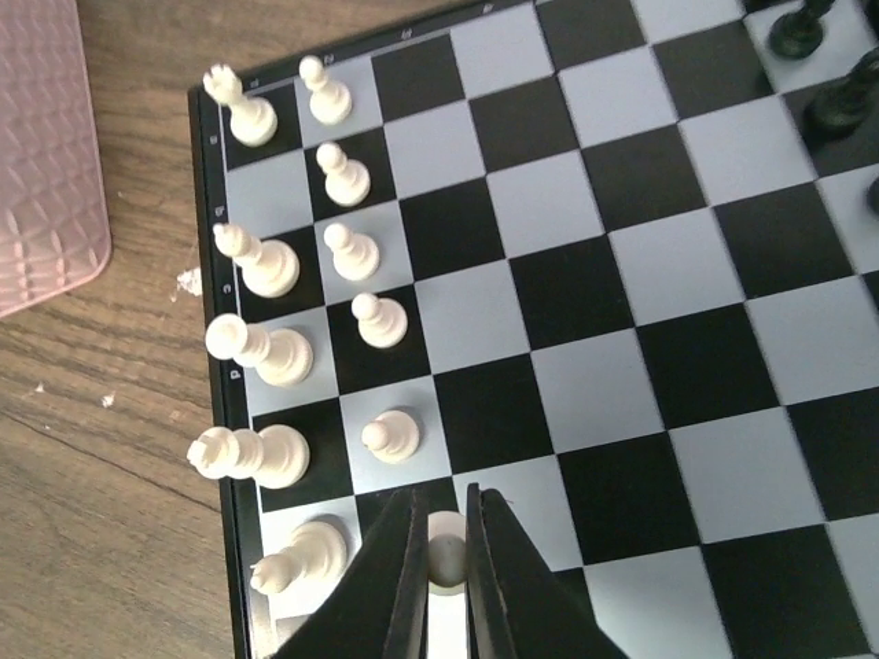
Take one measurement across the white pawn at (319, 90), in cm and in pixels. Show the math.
Real span ≈ 2.2 cm
Opposite edges: (299, 70), (345, 116)
Apparent span = √((345 − 299)² + (116 − 70)²) = 65 px
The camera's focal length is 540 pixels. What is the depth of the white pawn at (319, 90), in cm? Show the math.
Depth = focal length × real span / apparent span = 540 × 2.2 / 65 = 18.3 cm
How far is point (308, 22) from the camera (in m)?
0.23
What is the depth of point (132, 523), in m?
0.20
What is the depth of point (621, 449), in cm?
15.5
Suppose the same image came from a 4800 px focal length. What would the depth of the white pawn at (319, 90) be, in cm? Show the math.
Depth = focal length × real span / apparent span = 4800 × 2.2 / 65 = 162.5 cm
